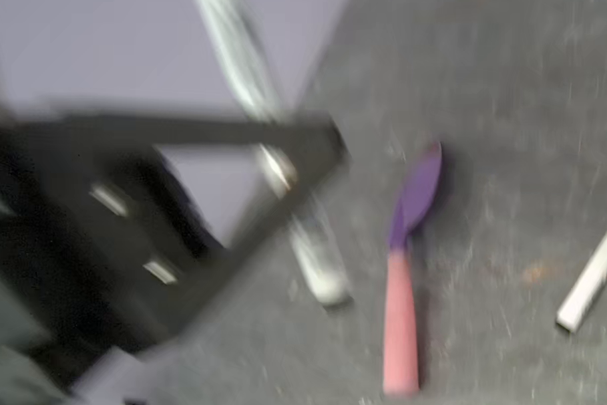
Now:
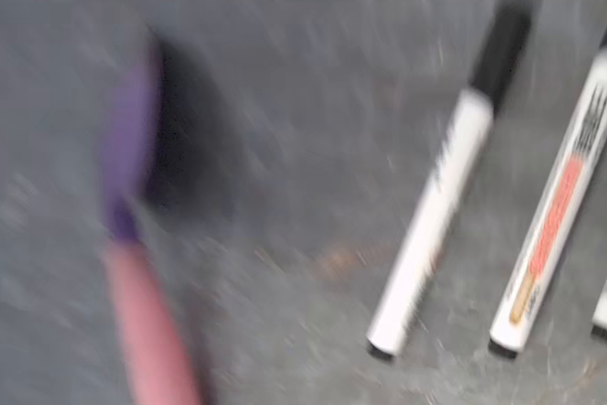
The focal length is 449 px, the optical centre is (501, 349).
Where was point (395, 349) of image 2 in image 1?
[573, 325]
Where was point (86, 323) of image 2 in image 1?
[342, 311]
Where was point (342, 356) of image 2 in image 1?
[529, 335]
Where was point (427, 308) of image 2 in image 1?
[597, 304]
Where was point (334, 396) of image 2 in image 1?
[517, 362]
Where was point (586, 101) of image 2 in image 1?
out of view
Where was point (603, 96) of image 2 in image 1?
out of view
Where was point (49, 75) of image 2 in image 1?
[358, 163]
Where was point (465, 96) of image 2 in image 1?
out of view
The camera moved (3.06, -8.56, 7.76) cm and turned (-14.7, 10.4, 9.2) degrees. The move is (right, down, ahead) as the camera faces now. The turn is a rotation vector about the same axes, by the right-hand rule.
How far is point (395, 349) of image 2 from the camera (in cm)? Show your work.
Same point in image 1: (573, 325)
Lens distortion: small
Without the rotation = (573, 325) rotated by (14.7, -10.4, -9.2) degrees = (478, 201)
Disparity in y = 201 - 349 = -148 px
Pixels from centre = 201 - 349 = -148 px
Depth = (focal length * move down - pixels from centre * move ahead) / disparity = (449 * (-8.56) - (-148) * 7.76) / (-148) = (-3843.44 - (-1148.48)) / (-148) = -2694.96 / (-148) = 18.2 cm
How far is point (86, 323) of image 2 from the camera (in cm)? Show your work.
Same point in image 1: (342, 311)
Lens distortion: small
Without the rotation = (342, 311) rotated by (14.7, -10.4, -9.2) degrees = (216, 218)
Disparity in x = 216 - 86 = 130 px
Pixels from centre = 216 - 501 = -285 px
Depth = (focal length * move right - pixels from centre * move ahead) / disparity = (449 * 3.06 - (-285) * 7.76) / 130 = (1373.94 - (-2211.6)) / 130 = 3585.54 / 130 = 27.6 cm
